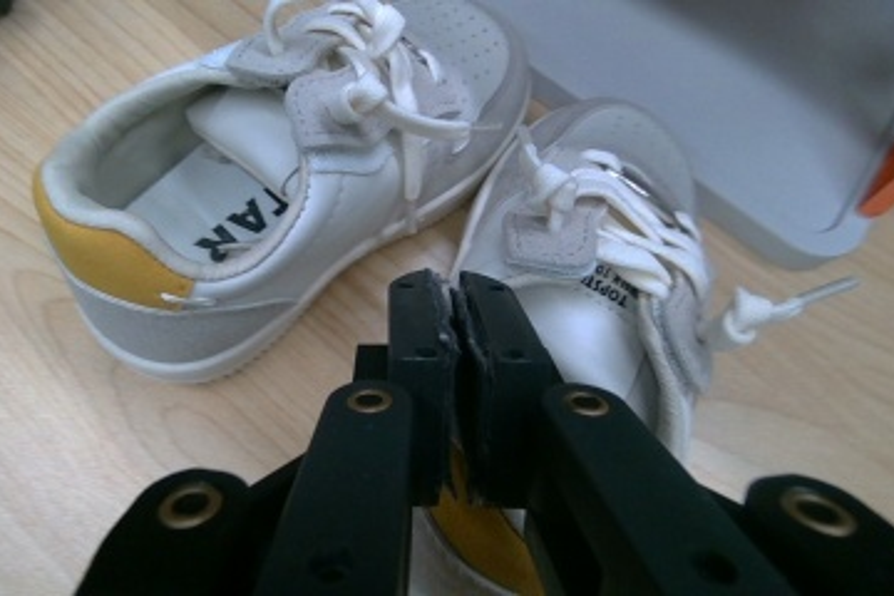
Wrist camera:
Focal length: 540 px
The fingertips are 6 cm off the table.
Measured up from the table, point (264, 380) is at 0 cm.
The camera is 17 cm above the table.
